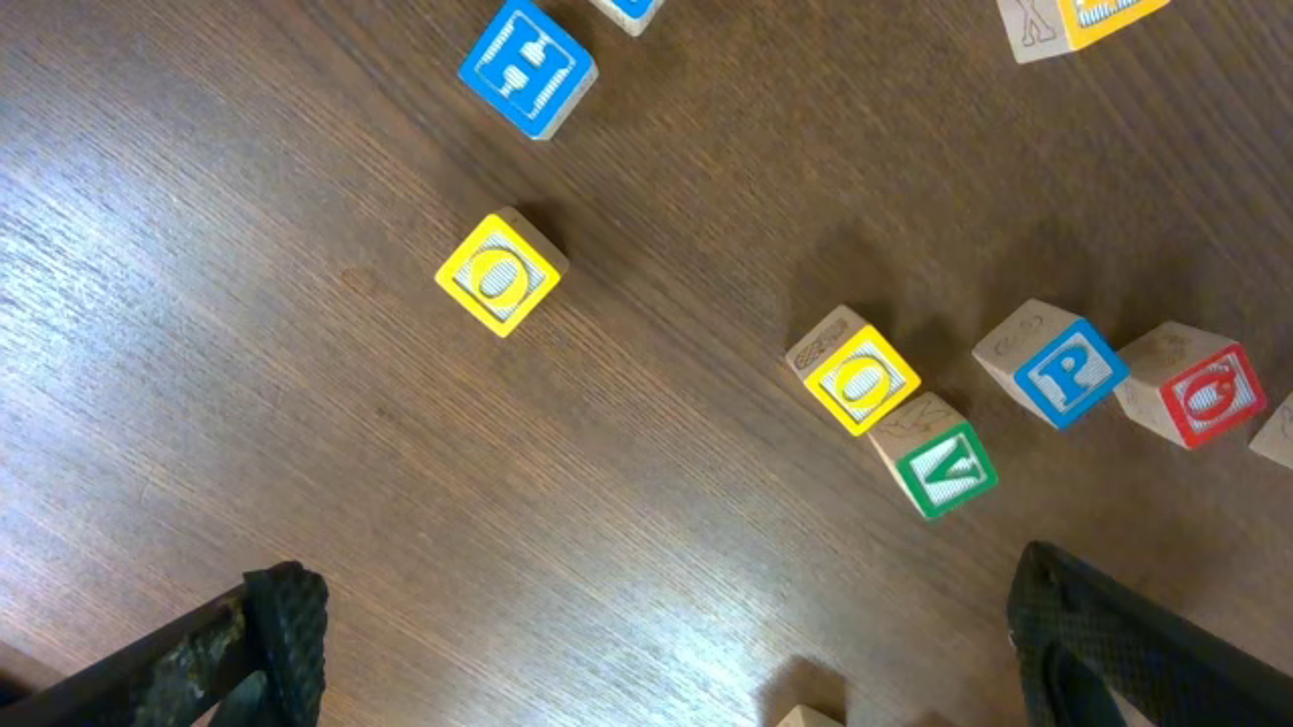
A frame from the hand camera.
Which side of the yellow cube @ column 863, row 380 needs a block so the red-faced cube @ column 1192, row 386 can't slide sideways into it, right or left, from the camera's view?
right
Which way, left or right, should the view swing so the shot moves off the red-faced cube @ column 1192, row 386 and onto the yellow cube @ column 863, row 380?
left
